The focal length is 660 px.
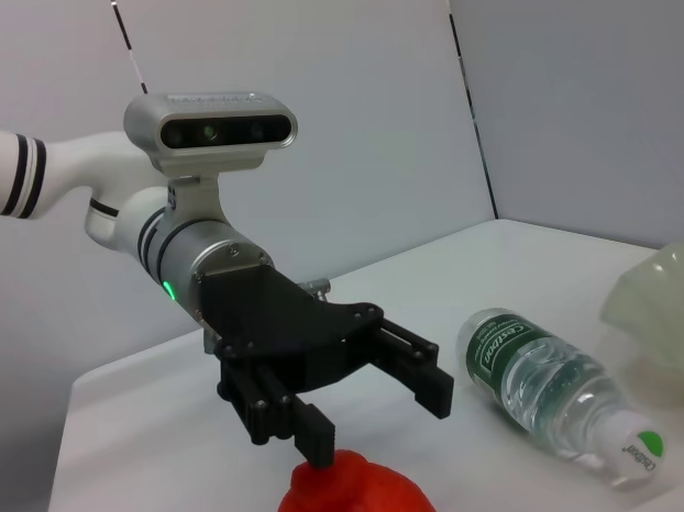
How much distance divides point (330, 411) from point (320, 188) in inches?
15.33

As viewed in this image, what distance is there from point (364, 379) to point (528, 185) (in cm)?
39.8

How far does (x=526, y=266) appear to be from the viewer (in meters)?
0.725

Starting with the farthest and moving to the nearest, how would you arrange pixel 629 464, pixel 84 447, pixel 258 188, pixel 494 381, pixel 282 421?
pixel 258 188 > pixel 84 447 > pixel 494 381 > pixel 629 464 > pixel 282 421

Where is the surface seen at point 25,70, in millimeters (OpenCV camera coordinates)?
(-343, -202, 736)

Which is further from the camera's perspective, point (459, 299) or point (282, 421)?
point (459, 299)

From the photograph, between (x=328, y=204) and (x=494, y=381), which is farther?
(x=328, y=204)

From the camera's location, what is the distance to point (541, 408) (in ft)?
1.276

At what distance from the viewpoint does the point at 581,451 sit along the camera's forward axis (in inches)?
14.79

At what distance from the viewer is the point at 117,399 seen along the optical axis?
2.274 ft

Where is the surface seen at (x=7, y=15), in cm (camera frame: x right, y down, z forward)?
(-35.7, -25.6, 72.0)

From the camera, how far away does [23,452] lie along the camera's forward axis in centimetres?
81.3

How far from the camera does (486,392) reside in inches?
18.10

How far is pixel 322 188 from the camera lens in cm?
86.2

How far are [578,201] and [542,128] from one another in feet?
0.313

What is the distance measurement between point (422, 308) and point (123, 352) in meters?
0.380

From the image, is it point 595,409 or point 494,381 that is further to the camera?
point 494,381

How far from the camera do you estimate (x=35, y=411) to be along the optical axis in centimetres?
80.8

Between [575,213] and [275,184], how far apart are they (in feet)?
1.198

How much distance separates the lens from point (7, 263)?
2.517 ft

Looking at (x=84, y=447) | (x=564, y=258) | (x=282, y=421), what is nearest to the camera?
(x=282, y=421)

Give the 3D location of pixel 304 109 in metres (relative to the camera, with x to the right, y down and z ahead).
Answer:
(-0.047, -0.184, 0.833)

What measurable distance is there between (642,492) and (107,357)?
643 mm
